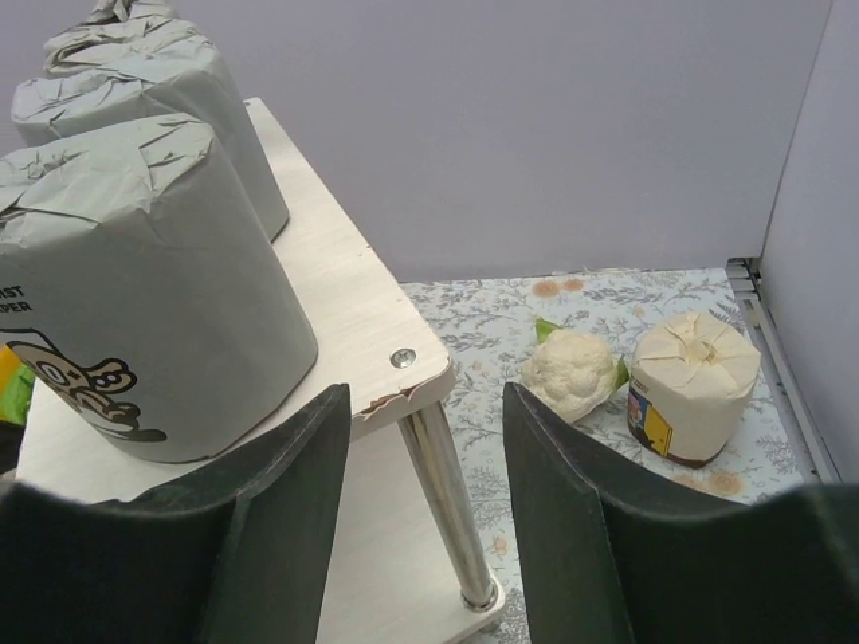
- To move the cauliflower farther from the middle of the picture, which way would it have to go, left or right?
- Right.
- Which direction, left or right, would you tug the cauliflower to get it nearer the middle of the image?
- Left.
